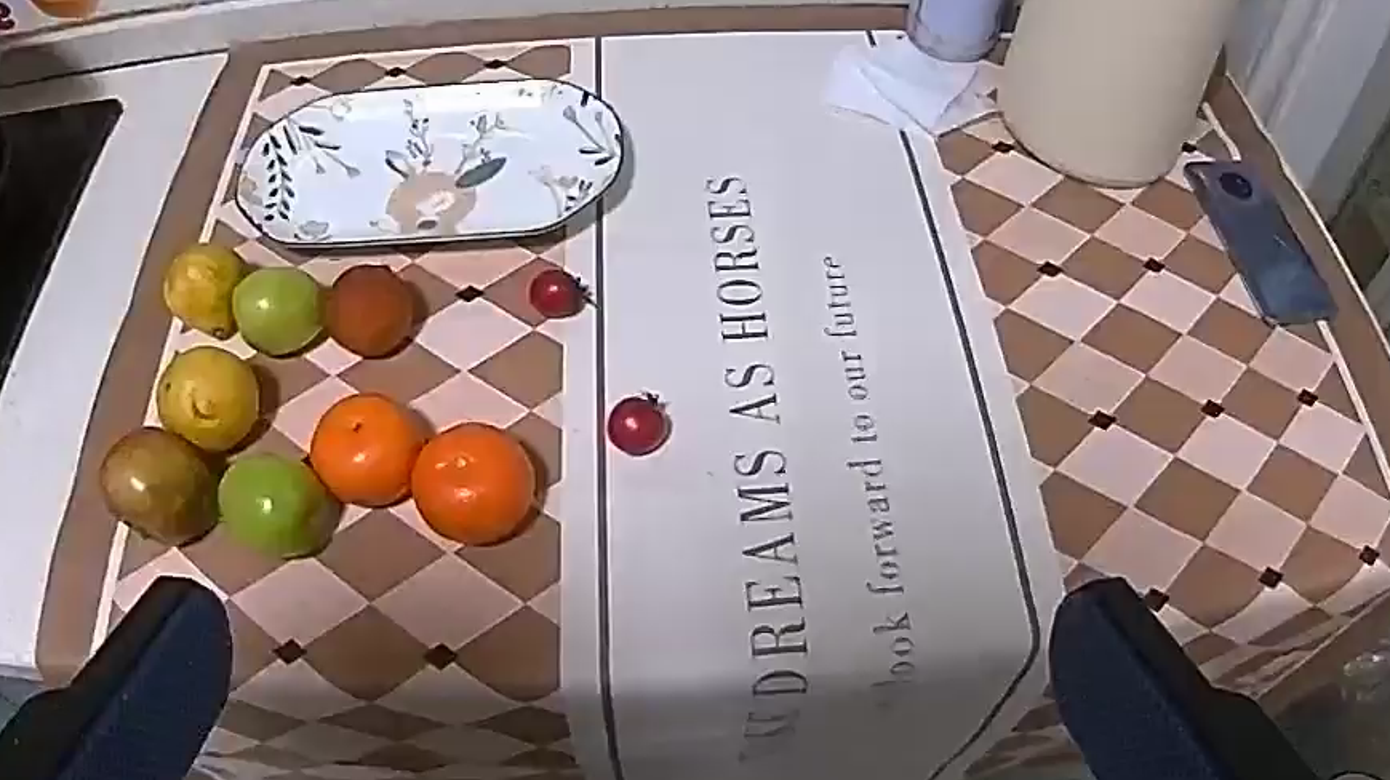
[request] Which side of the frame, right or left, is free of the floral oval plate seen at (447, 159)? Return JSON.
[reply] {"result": "right"}
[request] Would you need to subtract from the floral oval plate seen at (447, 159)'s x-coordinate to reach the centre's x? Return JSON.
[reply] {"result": "no"}
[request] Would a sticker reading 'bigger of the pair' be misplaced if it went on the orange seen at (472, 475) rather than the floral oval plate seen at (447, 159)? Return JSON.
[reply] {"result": "yes"}
